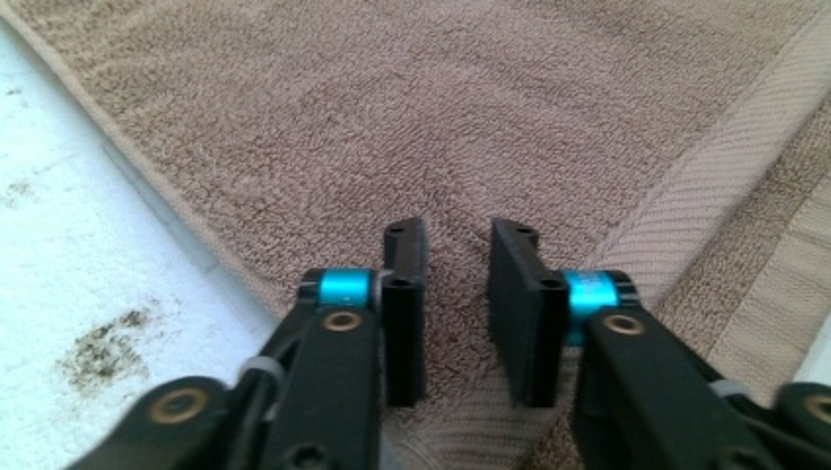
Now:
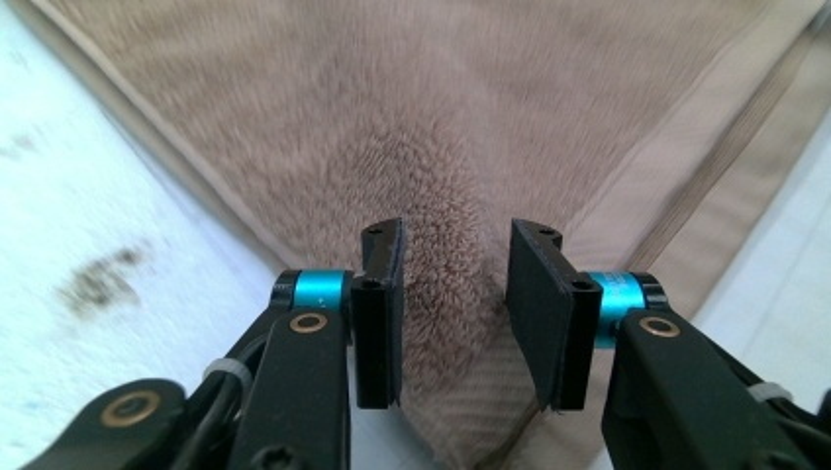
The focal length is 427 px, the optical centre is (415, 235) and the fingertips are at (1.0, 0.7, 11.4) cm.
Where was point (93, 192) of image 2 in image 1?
[95, 243]
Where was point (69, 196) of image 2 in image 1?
[70, 249]
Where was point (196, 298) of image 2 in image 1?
[210, 366]
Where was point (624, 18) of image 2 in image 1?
[670, 8]
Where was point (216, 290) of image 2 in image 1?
[232, 356]
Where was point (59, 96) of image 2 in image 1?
[57, 133]
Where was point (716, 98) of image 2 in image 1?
[780, 101]
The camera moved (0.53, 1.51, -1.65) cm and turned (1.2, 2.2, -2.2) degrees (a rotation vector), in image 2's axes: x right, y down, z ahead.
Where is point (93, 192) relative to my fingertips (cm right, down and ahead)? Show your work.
In image 1: (95, 243)
Lens distortion: small
Corrected for the turn = (95, 243) rotated by (-1.2, -2.2, 2.2) degrees = (68, 239)
Disparity in y = 239 − 192 = 47 px
Pixels from centre = 239 − 235 = 4 px
Depth = (focal length × move down − pixels from centre × move ahead) ÷ disparity = (427 × 1.51 − 4 × (-1.65)) ÷ 47 = (644.77 − (-6.6)) ÷ 47 = 651.37 ÷ 47 = 13.9 cm
Right of the camera = (x − centre x) × depth ÷ focal length = (93 − 415) × 13.9 ÷ 427 = -10.5 cm
Down from the camera = (y − centre y) × depth ÷ focal length = (192 − 235) × 13.9 ÷ 427 = -1.4 cm
Offset = (right, down, depth) − fingertips = (-10.5, -1.4, 13.9) − (1.0, 0.7, 11.4) = (-11.5, -2.1, 2.5) cm
Between the fingers? no
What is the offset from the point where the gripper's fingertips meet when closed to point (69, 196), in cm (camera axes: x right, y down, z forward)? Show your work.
In image 1: (70, 249)
Lens distortion: small
Corrected for the turn = (70, 249) rotated by (-1.2, -2.2, 2.2) degrees = (41, 245)
Disparity in y = 245 − 196 = 49 px
Pixels from centre = 245 − 235 = 10 px
Depth = (focal length × move down − pixels from centre × move ahead) ÷ disparity = (427 × 1.51 − 10 × (-1.65)) ÷ 49 = (644.77 − (-16.5)) ÷ 49 = 661.27 ÷ 49 = 13.5 cm
Right of the camera ≈ -11.1 cm
Down from the camera ≈ -1.2 cm
Offset = (right, down, depth) − fingertips = (-11.1, -1.2, 13.5) − (1.0, 0.7, 11.4) = (-12.1, -1.9, 2.1) cm
Between the fingers? no
